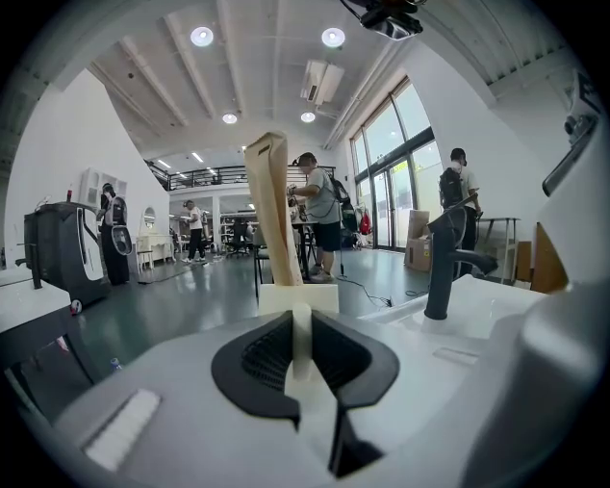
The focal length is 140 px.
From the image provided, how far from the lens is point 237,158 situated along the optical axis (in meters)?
6.625

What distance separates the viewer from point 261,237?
51.09 inches

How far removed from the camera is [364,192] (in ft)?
16.056

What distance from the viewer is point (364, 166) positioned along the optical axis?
471.4 cm

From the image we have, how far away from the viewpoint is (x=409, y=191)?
10.153 ft

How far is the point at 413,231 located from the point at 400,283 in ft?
3.986

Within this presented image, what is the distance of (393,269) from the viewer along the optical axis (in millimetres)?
2143

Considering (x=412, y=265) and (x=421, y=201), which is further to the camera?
(x=421, y=201)

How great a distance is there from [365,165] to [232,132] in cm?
602.3

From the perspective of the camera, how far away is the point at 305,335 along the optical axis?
94mm

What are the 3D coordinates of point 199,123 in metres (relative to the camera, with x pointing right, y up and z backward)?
(-4.815, 5.543, -4.536)

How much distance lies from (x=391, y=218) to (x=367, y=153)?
2521mm

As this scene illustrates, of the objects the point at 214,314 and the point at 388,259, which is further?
the point at 388,259

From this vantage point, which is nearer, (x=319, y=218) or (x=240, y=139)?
(x=319, y=218)

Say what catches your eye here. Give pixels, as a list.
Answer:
- cream tube [268, 209]
- black faucet [445, 270]

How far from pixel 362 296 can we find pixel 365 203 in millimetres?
4363

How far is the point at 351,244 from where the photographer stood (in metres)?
5.183

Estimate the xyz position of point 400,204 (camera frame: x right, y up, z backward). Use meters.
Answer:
(2.572, 1.045, -3.437)
